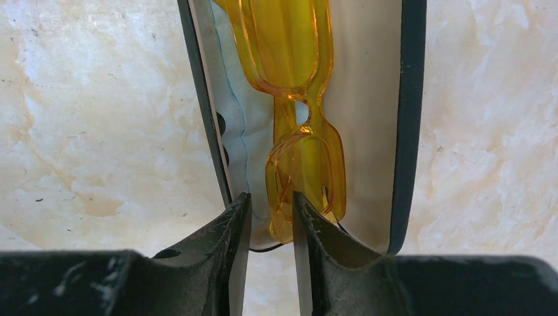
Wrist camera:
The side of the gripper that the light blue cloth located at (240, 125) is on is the left.
